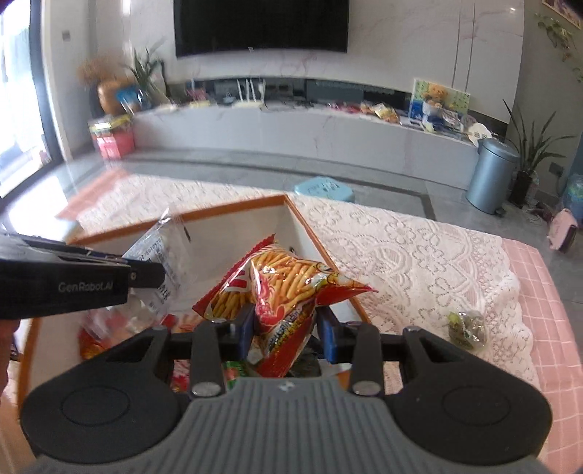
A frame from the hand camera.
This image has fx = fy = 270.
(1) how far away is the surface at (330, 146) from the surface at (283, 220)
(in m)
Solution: It's about 1.387 metres.
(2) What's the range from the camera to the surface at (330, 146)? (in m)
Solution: 1.565 metres or so.
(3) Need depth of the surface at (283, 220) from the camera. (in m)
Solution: Approximately 0.324 metres.
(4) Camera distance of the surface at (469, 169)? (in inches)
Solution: Roughly 53.2 inches from the viewpoint.
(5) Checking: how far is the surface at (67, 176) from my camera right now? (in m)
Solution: Somewhere near 1.677 metres.
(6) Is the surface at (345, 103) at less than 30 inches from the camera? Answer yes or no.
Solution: No.
